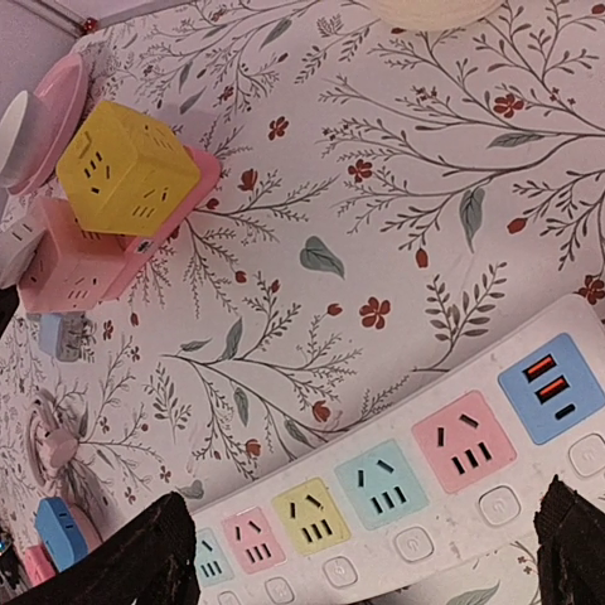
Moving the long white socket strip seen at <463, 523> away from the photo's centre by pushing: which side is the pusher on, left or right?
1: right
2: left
2
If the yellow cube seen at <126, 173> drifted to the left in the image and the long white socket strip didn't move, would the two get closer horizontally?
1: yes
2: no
2
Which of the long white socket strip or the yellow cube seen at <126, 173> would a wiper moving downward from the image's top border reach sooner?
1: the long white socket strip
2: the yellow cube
2
